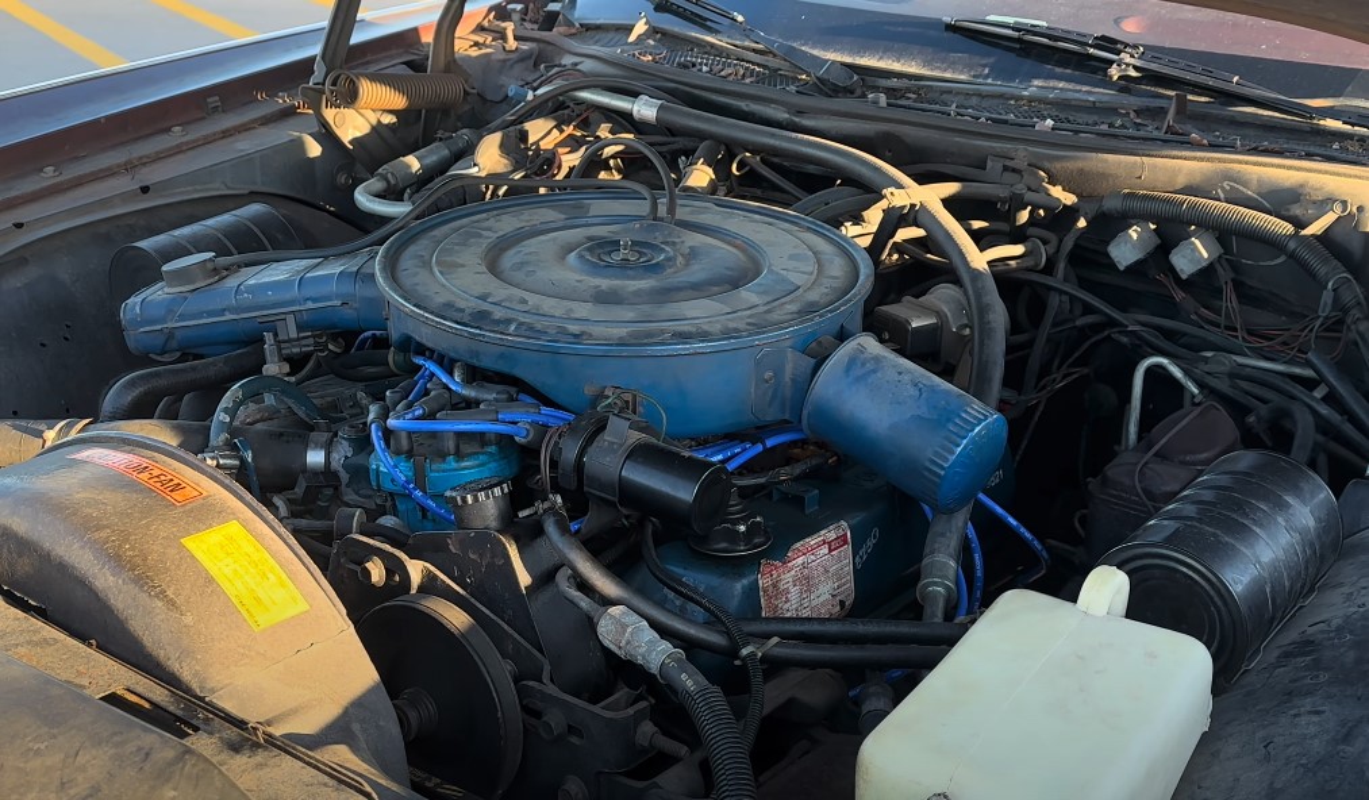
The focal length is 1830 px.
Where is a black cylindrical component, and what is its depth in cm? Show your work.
Position in the image: (1233, 556)
Edges: (1150, 623), (1321, 481)
Apparent size = √((1321 - 1150)² + (623 - 481)²) = 222 px
Actual size ≈ 16.5 cm
Distance from the camera = focal length × actual size / apparent size = 1830 × 16.5 / 222 = 136.0 cm
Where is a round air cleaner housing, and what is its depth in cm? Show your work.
Position in the image: (631, 300)
Edges: (377, 276), (857, 320)
Apparent size = √((857 - 377)² + (320 - 276)²) = 482 px
Actual size ≈ 40.4 cm
Distance from the camera = focal length × actual size / apparent size = 1830 × 40.4 / 482 = 153.4 cm
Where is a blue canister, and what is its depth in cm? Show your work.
Position in the image: (904, 423)
Edges: (816, 375), (991, 476)
Apparent size = √((991 - 816)² + (476 - 375)²) = 202 px
Actual size ≈ 15.9 cm
Distance from the camera = focal length × actual size / apparent size = 1830 × 15.9 / 202 = 144.0 cm
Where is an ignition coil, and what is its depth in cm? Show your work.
Position in the image: (641, 472)
Edges: (560, 439), (726, 506)
Apparent size = √((726 - 560)² + (506 - 439)²) = 179 px
Actual size ≈ 13.4 cm
Distance from the camera = focal length × actual size / apparent size = 1830 × 13.4 / 179 = 137.0 cm
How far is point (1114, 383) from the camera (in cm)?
184.5
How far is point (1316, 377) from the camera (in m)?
1.631
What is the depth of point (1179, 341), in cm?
176.3
